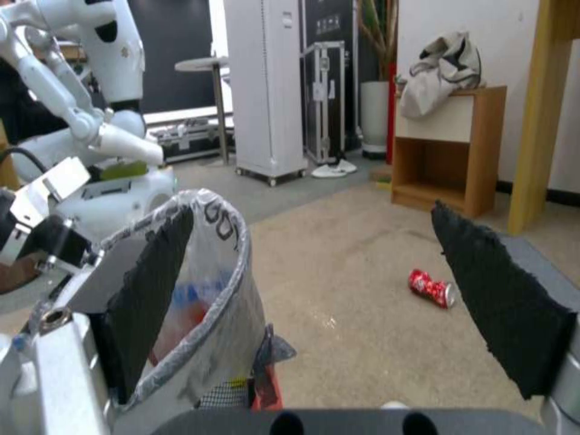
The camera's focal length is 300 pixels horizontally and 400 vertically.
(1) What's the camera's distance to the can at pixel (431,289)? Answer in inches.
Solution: Somewhere near 33.9 in.
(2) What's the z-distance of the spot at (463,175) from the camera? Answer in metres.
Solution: Maybe 1.522 m.
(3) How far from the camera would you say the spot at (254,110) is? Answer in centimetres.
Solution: Approximately 206.9 cm.
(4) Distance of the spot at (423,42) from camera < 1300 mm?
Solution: no
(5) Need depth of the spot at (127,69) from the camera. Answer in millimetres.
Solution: I'd say 1317 mm.
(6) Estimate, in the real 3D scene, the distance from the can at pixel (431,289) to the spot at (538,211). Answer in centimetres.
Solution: roughly 88.6 cm
